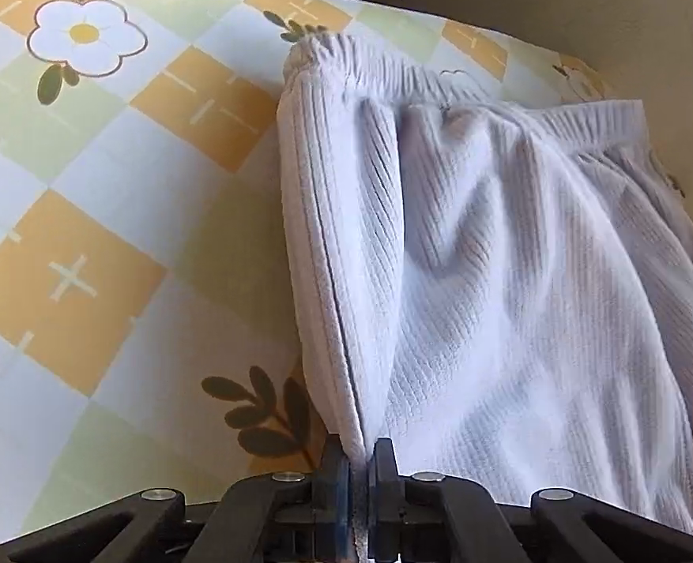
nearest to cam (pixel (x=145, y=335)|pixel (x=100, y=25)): pixel (x=145, y=335)
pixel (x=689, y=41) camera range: 418 millimetres
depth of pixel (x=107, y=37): 232 millimetres
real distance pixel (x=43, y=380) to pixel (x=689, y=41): 525 millimetres
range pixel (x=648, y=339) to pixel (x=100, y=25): 319 millimetres
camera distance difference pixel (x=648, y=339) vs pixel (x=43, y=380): 130 millimetres
